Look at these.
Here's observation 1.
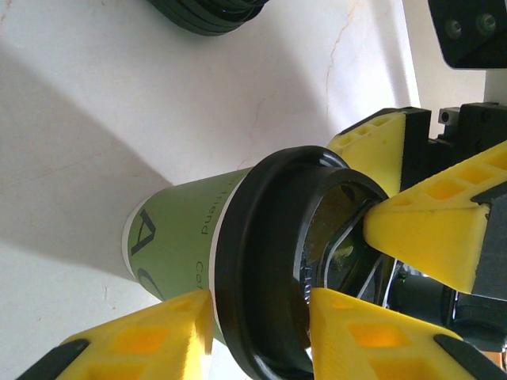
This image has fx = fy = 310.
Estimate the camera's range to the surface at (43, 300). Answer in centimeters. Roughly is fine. 15 cm.
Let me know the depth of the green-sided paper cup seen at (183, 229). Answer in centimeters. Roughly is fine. 12 cm.
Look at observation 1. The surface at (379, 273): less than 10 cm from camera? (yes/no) No.
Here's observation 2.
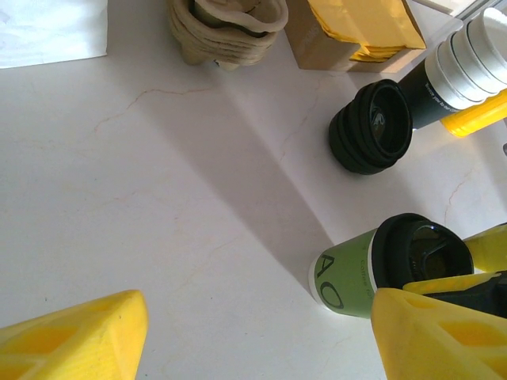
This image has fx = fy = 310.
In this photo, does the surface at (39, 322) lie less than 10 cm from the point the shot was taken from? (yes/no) Yes.
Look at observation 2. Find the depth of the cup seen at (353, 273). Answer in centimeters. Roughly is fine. 24 cm.
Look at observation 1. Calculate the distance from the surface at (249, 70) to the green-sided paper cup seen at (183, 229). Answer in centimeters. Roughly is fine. 17 cm.
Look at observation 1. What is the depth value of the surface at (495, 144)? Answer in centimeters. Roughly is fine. 15 cm.
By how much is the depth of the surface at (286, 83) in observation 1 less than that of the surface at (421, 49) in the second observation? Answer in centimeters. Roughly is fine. 17 cm.
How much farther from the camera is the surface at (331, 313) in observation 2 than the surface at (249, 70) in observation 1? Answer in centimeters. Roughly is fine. 6 cm.
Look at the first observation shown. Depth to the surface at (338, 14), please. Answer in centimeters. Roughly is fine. 35 cm.
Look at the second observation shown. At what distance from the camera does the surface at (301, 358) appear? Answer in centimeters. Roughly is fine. 28 cm.
